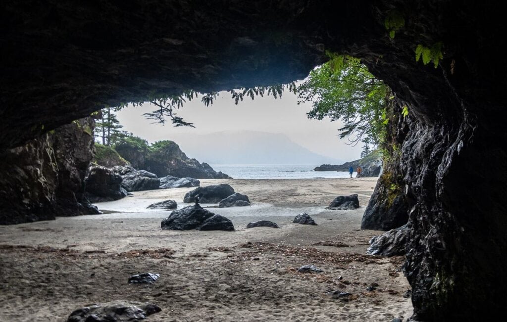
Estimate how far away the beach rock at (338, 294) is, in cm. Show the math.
Opposite edges: (326, 294), (351, 294)
Actual span ≈ 38.0 cm
Span in the image = 351 - 326 = 25 px
Focal length ≈ 320 px
Depth = focal length × actual span / span in the image = 320 × 38.0 / 25 = 486.4 cm
